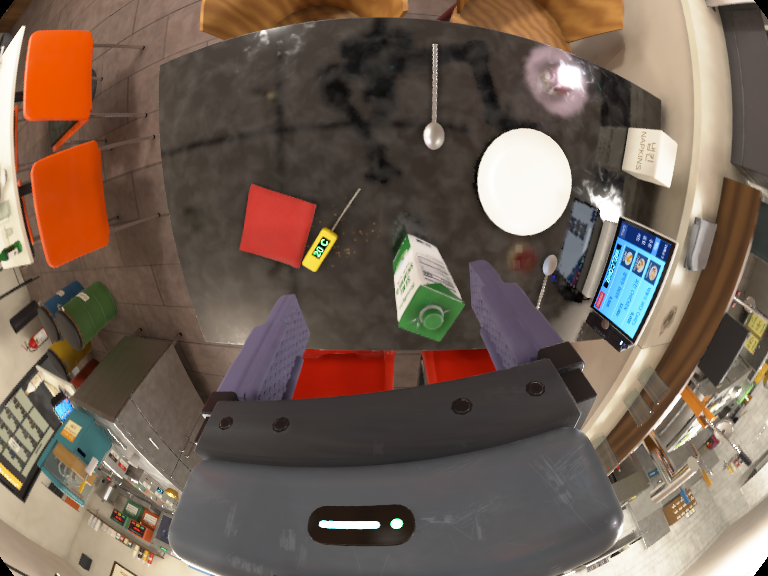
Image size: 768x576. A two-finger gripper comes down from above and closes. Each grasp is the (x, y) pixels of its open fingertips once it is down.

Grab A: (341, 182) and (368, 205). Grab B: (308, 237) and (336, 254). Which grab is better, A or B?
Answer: B

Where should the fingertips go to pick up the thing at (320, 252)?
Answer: [[321, 222], [344, 236]]

